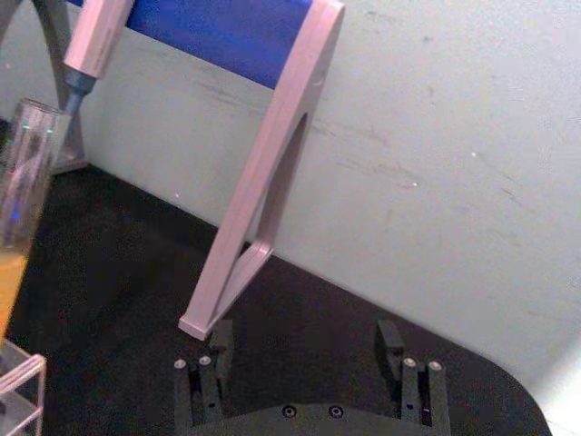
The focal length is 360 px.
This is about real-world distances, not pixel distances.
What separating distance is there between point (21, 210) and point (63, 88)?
13.22 inches

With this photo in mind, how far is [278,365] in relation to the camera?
0.305 m

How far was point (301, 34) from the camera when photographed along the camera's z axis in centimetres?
25.0

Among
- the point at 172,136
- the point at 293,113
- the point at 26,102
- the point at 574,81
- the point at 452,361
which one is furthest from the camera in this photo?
the point at 172,136

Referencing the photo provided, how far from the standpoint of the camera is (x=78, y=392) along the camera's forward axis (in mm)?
233

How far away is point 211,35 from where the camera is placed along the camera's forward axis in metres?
0.268

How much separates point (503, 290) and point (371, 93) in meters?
0.261

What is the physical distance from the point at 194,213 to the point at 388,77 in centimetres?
28.8

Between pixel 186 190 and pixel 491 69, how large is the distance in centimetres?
36.5

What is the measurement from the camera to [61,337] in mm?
261

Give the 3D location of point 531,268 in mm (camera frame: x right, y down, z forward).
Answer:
(260, 54, 379)

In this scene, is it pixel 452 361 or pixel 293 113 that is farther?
pixel 452 361

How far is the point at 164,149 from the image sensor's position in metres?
0.456

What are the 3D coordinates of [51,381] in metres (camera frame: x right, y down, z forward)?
(-0.156, 0.107, 0.234)

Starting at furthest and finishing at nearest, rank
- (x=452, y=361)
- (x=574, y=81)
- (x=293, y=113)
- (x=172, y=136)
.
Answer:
(x=172, y=136), (x=452, y=361), (x=574, y=81), (x=293, y=113)

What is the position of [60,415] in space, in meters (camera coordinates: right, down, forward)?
(-0.140, 0.122, 0.218)

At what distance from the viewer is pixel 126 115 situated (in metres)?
0.456

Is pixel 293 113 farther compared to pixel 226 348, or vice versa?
pixel 293 113

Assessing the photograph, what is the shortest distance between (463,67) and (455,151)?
0.079 metres

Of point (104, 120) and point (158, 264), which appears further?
point (104, 120)

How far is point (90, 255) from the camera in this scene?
0.342 m

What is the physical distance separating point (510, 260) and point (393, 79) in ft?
0.752

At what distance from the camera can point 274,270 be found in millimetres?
426
